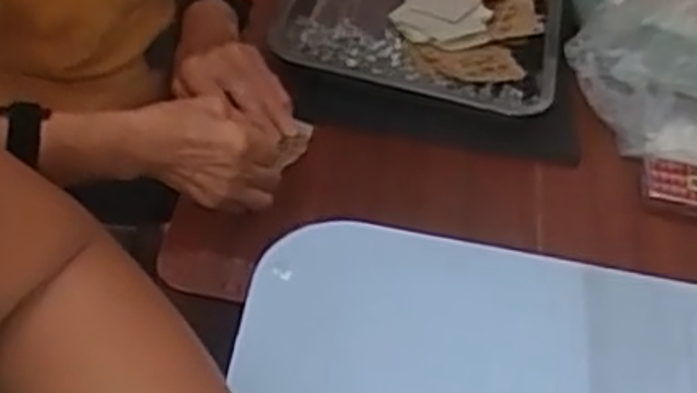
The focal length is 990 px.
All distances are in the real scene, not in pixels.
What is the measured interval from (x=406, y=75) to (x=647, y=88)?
21.1cm

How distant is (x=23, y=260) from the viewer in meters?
0.337

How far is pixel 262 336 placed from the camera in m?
0.467

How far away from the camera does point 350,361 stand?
46.4 cm

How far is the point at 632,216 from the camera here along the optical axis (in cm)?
84.4

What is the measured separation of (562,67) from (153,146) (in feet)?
1.287

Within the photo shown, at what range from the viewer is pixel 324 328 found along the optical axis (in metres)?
0.473

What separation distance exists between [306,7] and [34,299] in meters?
0.657

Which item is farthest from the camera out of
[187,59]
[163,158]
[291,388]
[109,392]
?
[187,59]

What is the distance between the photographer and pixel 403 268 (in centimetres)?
50.1

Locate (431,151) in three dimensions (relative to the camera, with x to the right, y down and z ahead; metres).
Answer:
(0.071, -0.039, 0.860)

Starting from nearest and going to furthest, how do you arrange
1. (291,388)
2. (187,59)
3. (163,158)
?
(291,388) → (163,158) → (187,59)

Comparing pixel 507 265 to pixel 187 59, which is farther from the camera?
pixel 187 59

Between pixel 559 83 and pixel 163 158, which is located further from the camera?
pixel 559 83

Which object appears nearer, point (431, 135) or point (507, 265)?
point (507, 265)

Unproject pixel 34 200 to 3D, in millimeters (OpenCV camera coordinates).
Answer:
(-112, 1, 351)

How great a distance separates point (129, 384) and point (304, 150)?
0.509m

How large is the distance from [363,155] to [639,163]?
0.240 meters

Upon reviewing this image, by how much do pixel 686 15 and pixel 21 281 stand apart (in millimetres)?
671

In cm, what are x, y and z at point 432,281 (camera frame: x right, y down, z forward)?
(4.2, 4.2, 49.7)

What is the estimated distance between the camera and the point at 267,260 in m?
0.489

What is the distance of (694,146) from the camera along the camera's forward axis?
851 millimetres

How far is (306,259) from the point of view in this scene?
498 mm
